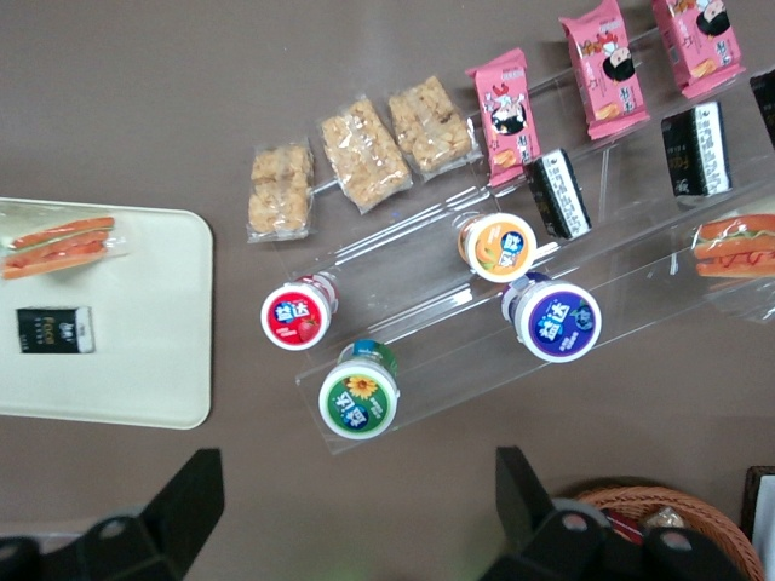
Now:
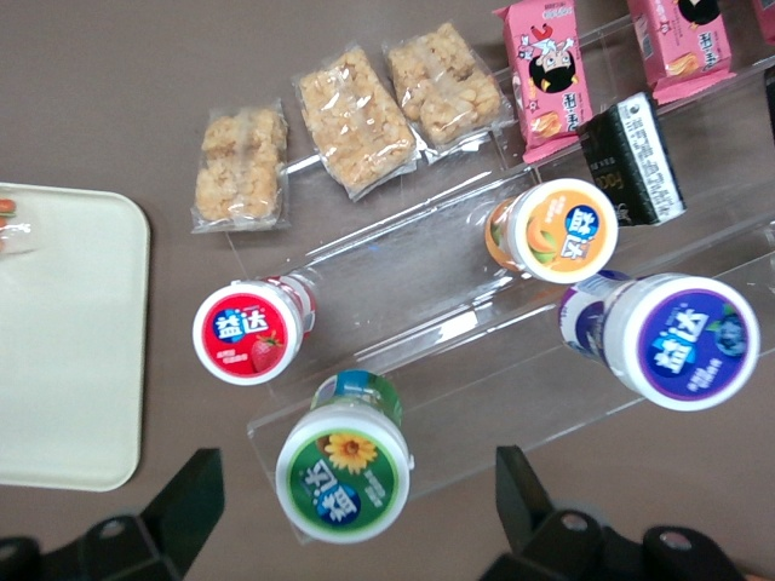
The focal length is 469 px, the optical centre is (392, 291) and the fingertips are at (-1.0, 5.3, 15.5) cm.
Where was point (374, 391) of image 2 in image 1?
[378, 353]
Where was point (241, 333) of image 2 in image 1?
[292, 317]
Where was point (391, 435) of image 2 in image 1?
[386, 378]
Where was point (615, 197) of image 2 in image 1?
[546, 218]
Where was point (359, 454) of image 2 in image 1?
[367, 388]
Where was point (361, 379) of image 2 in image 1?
[370, 345]
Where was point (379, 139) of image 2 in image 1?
[382, 170]
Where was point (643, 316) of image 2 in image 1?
[532, 307]
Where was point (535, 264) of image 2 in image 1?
[481, 270]
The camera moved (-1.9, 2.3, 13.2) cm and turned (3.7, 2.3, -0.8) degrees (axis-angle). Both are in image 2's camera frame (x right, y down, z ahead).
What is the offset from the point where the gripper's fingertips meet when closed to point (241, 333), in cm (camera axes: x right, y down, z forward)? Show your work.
In image 1: (292, 317)
Lens distortion: small
With the camera's turn undone = (292, 317) rotated by (-3.7, -2.3, 0.8) degrees = (271, 346)
Disparity in x = 271 - 241 = 30 px
Pixels from centre = 271 - 392 = -121 px
Depth = (focal length * move right - pixels from centre * move ahead) / disparity = (469 * (-1.9) - (-121) * 13.2) / 30 = (-891.1 - (-1597.2)) / 30 = 706.1 / 30 = 23.5 cm
Right of the camera = (x - centre x) * depth / focal length = (241 - 392) * 23.5 / 469 = -7.6 cm
Down from the camera = (y - centre y) * depth / focal length = (333 - 291) * 23.5 / 469 = 2.1 cm
Offset = (right, down, depth) - fingertips = (-7.6, 2.1, 23.5) - (-1.0, 5.3, 15.5) = (-6.6, -3.2, 8.0) cm
Would closing now pinch that exact spot? no
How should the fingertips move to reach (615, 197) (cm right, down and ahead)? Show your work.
In image 1: (546, 218)
Lens distortion: small
With the camera's turn undone = (546, 218) rotated by (-3.7, -2.3, 0.8) degrees = (525, 251)
Disparity in x = 525 - 615 = -90 px
Pixels from centre = 525 - 392 = 133 px
Depth = (focal length * move right - pixels from centre * move ahead) / disparity = (469 * (-1.9) - 133 * 13.2) / (-90) = (-891.1 - 1755.6) / (-90) = -2646.7 / (-90) = 29.4 cm
Right of the camera = (x - centre x) * depth / focal length = (615 - 392) * 29.4 / 469 = 14.0 cm
Down from the camera = (y - centre y) * depth / focal length = (197 - 291) * 29.4 / 469 = -5.9 cm
Offset = (right, down, depth) - fingertips = (14.0, -5.9, 29.4) - (-1.0, 5.3, 15.5) = (15.0, -11.2, 13.9) cm
Would closing now pinch that exact spot? no
